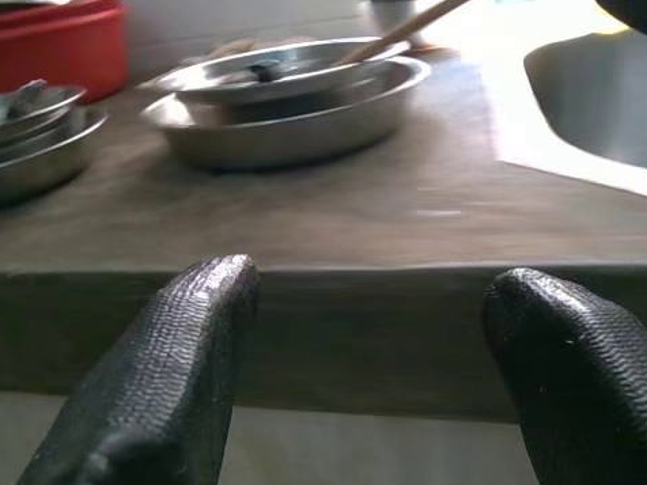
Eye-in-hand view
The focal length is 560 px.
Let me know whether point (305, 382) is farther from the camera than 0.6 meters.
(A) Yes
(B) No
-> (B) No
Any idea how far point (582, 378) is from point (615, 204)?
(A) 0.178 meters
(B) 0.088 meters
(C) 0.043 meters
-> (A) 0.178 meters
How far are point (332, 234) and point (117, 30) from each other?
(A) 0.541 meters
(B) 0.363 meters
(C) 0.806 meters
(D) 1.202 meters
-> (A) 0.541 meters
